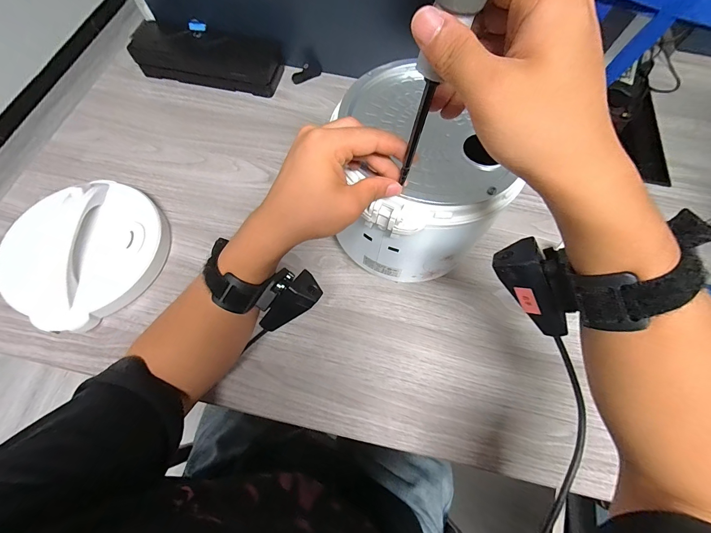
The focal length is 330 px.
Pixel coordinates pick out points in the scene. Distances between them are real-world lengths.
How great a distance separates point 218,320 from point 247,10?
0.56 meters

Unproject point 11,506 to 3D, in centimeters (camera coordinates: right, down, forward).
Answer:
(-21.3, 14.9, 20.2)

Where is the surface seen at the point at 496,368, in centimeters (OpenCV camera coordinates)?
(17.8, 13.0, 41.2)

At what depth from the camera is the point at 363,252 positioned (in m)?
0.40

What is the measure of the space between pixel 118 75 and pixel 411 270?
63.3cm

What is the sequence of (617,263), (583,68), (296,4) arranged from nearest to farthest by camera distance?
(583,68) → (617,263) → (296,4)

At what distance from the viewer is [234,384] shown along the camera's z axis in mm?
392

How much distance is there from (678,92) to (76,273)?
1.06m

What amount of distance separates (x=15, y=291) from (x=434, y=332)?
528 mm

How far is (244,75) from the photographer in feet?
1.91

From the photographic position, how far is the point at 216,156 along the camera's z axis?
1.744 feet

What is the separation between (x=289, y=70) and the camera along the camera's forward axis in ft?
1.96

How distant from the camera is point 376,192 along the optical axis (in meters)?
0.26

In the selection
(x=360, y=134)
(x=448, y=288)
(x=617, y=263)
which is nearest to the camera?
(x=617, y=263)

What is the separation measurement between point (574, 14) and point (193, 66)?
64.8cm

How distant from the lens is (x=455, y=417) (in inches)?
15.29

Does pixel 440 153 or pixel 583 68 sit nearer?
pixel 583 68

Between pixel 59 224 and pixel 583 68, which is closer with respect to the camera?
pixel 583 68

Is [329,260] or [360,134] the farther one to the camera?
[329,260]

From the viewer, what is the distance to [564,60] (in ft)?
0.46

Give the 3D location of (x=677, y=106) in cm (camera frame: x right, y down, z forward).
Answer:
(60.8, -30.3, 61.5)

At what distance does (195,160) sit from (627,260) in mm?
563

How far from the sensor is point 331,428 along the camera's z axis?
38.2 cm
